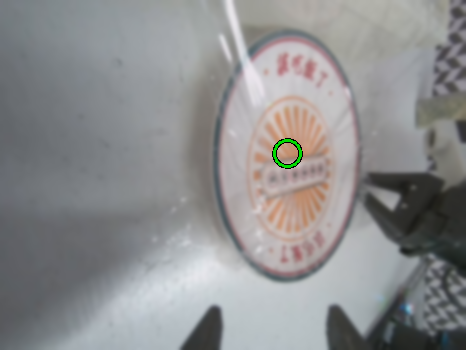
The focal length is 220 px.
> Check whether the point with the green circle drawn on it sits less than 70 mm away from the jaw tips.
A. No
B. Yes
A
